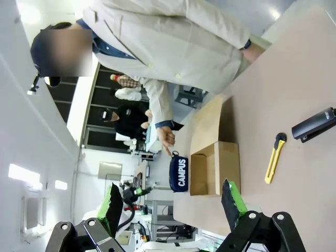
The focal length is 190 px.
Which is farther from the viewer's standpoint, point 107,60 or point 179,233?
point 179,233

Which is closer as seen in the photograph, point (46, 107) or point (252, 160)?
point (252, 160)

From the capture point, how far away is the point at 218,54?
697mm

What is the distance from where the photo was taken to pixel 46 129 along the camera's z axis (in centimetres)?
302.8

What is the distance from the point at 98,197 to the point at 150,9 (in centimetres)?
591.6

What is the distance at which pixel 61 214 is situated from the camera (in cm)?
387.6

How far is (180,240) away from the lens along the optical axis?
91.90 inches

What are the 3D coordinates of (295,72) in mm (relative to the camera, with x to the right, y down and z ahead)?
(341, -156, 415)

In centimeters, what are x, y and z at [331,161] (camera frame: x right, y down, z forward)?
(34.7, 6.5, 29.7)

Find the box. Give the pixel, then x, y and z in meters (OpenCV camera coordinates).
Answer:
[216, 167], at (0.161, 0.121, 0.615)

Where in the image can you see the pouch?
(179,174)

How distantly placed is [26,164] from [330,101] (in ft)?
10.44

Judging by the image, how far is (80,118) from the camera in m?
5.92

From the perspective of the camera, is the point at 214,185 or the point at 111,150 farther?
the point at 111,150

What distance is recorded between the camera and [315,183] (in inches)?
12.90

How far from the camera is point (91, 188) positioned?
5.52m

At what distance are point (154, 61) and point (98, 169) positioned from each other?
572.7 cm

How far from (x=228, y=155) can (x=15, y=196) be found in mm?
2616

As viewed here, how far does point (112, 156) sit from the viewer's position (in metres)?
6.08
